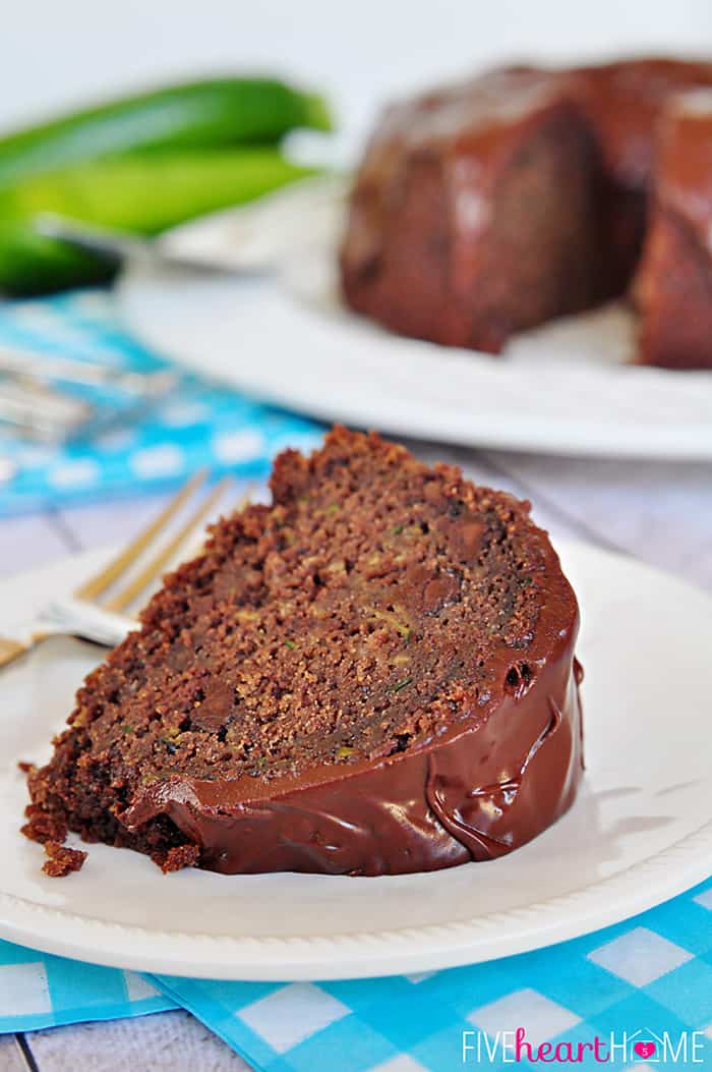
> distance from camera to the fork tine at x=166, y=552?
40.6 cm
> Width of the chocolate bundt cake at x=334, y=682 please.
9.0 cm
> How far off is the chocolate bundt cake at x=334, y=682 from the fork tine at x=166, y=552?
8.8 cm
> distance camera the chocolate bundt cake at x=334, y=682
32.8 cm
